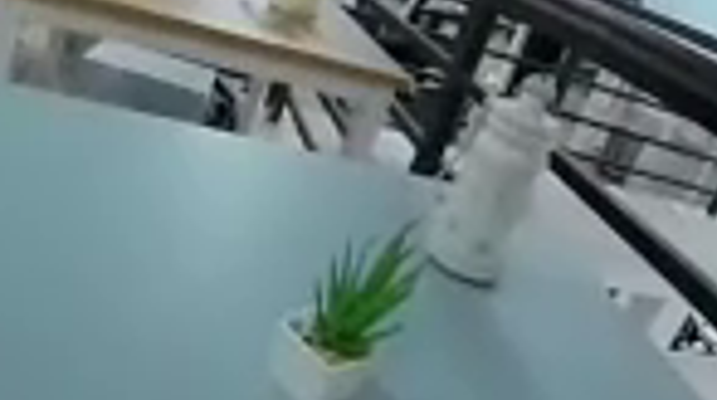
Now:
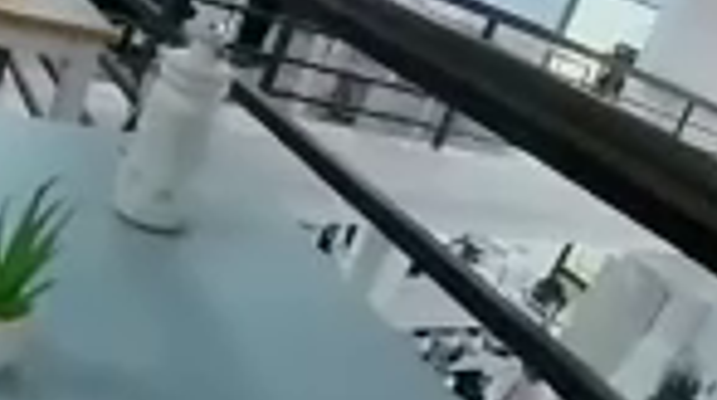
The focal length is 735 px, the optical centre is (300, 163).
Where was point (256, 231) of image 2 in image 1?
[563, 289]
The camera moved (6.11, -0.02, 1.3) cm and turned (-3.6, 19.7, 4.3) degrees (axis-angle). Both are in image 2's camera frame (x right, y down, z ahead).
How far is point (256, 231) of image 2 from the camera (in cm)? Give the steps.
Match in image 1: (563, 289)
Lens distortion: too large to triangulate
Estimated depth ≈ 77.1 cm
